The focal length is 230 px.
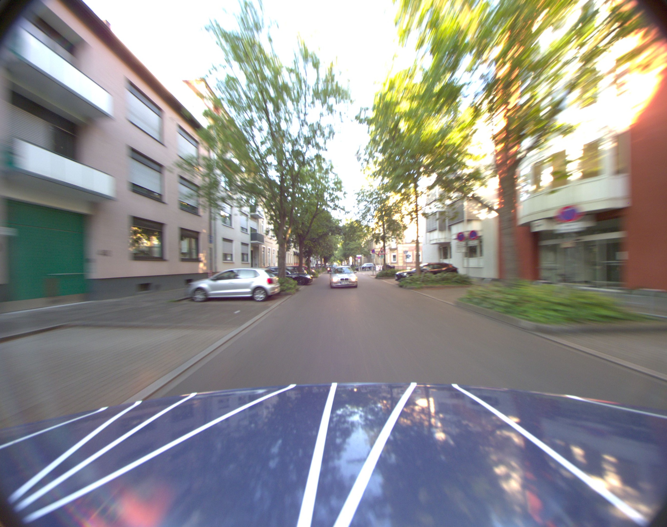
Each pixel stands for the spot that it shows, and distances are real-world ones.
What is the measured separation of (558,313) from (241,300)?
35.8 feet

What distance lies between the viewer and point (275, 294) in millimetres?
10185

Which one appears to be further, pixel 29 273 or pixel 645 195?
pixel 645 195

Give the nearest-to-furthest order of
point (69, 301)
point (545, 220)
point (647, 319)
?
point (647, 319) < point (69, 301) < point (545, 220)

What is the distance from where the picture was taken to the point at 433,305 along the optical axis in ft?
30.3

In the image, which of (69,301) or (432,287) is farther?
(432,287)

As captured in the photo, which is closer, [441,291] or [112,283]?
[112,283]

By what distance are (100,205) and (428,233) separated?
27273 mm

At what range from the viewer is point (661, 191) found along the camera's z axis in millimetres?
7925

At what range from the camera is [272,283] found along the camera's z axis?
10.1 metres

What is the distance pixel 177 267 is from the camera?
1315 cm

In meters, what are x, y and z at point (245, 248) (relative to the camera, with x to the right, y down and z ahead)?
(-8.92, -1.72, 23.45)

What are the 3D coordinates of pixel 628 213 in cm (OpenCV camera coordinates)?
(1107, -198, 882)

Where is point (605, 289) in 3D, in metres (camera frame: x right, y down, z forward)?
(12.83, 1.11, 11.10)

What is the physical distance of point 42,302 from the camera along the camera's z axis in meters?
7.36

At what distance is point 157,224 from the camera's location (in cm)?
1182

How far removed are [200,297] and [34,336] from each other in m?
4.51

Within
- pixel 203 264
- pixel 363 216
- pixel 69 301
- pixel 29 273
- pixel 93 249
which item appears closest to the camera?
pixel 29 273

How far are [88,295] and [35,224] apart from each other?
9.06 feet

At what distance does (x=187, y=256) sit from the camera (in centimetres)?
1496

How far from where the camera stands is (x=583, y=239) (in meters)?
10.9

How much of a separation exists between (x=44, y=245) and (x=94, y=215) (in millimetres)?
1775

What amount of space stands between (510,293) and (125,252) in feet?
47.2
